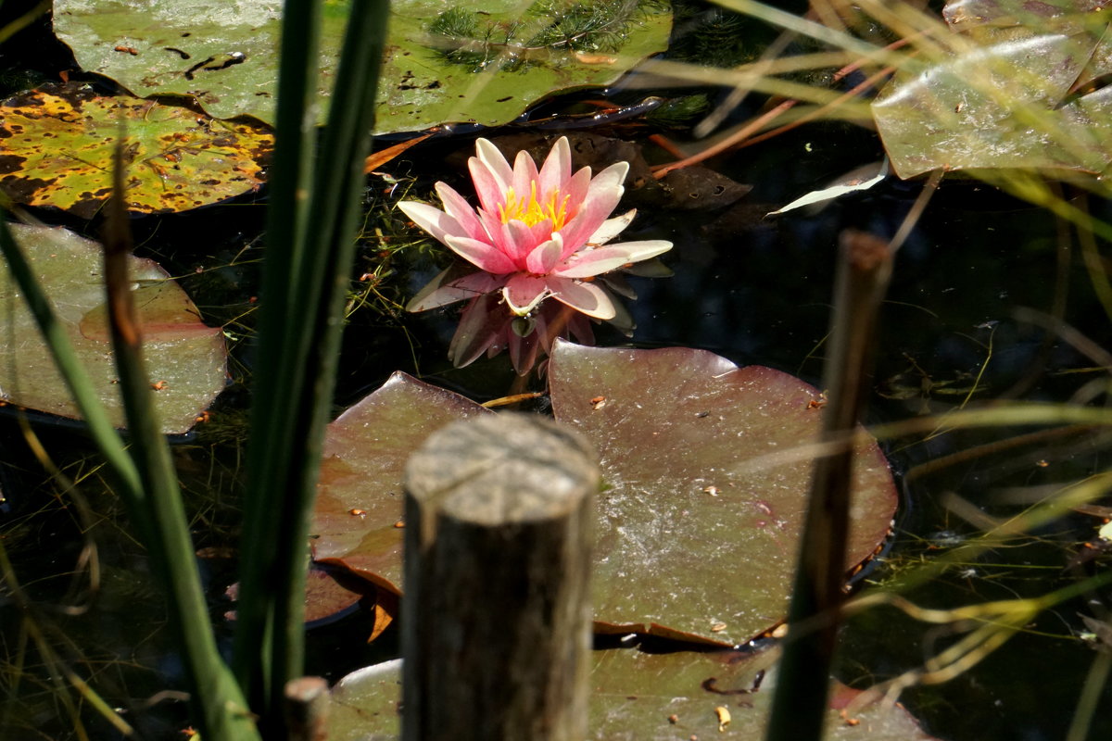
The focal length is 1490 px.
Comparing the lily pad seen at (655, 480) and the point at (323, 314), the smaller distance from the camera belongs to the point at (323, 314).
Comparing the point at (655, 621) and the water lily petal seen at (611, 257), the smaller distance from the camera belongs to the point at (655, 621).
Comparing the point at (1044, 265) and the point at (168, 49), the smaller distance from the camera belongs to the point at (1044, 265).
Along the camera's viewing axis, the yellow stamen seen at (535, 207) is 66 cm out.
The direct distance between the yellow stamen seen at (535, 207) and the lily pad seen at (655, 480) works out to 16 cm.
